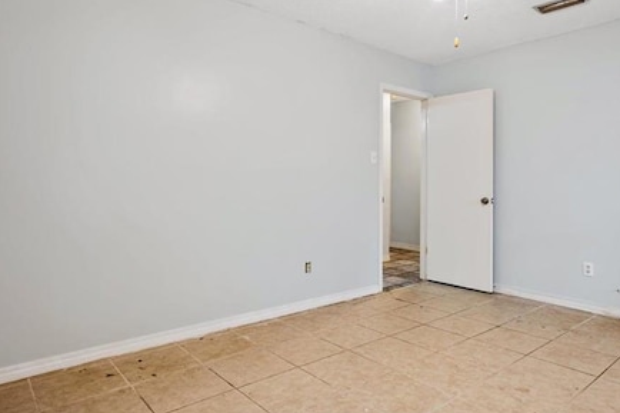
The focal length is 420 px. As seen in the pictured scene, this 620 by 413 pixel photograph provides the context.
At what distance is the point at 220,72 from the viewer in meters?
3.20

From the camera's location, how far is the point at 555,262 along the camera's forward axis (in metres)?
3.84

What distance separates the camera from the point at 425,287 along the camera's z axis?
179 inches

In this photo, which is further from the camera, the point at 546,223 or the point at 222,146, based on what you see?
the point at 546,223

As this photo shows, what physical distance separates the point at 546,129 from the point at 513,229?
3.41 feet

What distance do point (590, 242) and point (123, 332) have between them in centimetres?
380

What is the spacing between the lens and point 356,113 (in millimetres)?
4102

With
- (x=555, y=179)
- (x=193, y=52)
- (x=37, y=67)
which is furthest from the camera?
(x=555, y=179)

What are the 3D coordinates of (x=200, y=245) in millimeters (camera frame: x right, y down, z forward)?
(-791, 273, 3181)

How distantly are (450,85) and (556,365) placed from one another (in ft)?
10.4

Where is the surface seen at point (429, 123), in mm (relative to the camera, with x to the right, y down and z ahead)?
(1388, -964, 4711)

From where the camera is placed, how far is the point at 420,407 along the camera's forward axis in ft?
7.06

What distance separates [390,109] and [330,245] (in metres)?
3.88

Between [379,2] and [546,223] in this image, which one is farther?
[546,223]

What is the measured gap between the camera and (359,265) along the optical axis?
420 cm

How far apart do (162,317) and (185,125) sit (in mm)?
1359

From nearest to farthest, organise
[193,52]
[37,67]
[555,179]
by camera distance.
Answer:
1. [37,67]
2. [193,52]
3. [555,179]

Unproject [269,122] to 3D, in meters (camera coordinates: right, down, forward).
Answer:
(-0.33, -0.71, 3.48)

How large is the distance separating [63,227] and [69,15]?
1.29 m

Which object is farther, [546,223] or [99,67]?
[546,223]

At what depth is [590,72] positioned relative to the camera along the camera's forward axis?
3496 mm

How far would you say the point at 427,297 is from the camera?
4.15m

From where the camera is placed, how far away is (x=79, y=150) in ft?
8.79
